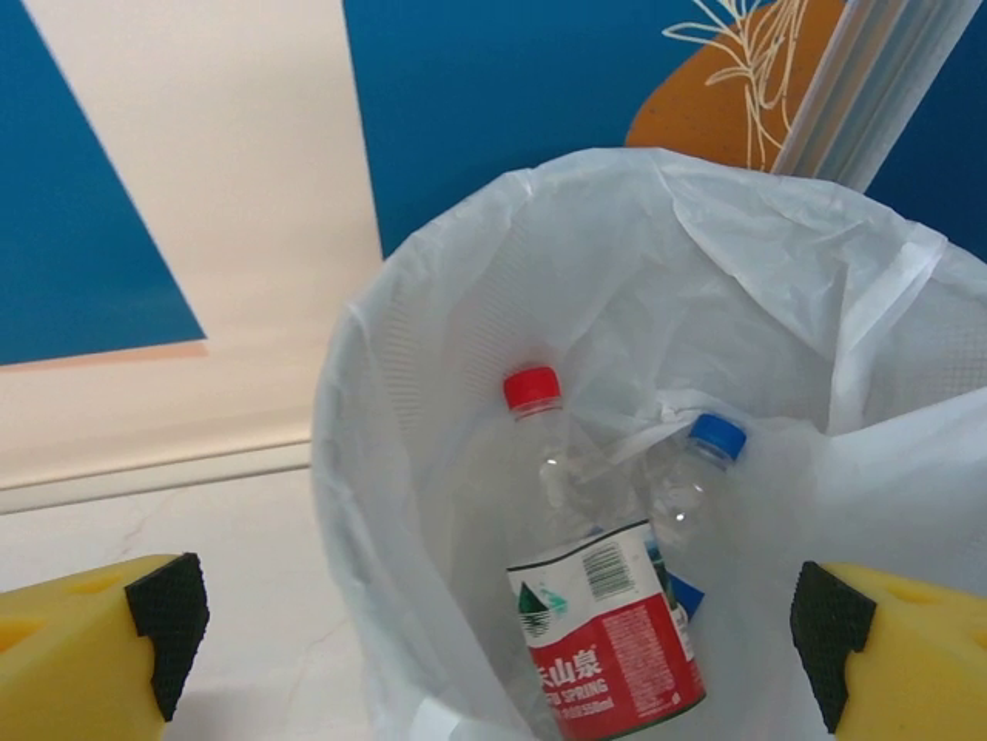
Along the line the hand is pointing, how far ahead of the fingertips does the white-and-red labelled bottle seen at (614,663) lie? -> Close to 13.2cm.
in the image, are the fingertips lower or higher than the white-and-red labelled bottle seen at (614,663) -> In the image, the fingertips appear higher than the white-and-red labelled bottle seen at (614,663).
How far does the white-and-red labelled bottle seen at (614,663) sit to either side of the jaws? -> My estimate is 5.8cm right.
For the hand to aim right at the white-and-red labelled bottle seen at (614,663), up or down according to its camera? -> Down.
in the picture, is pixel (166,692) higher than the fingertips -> No.
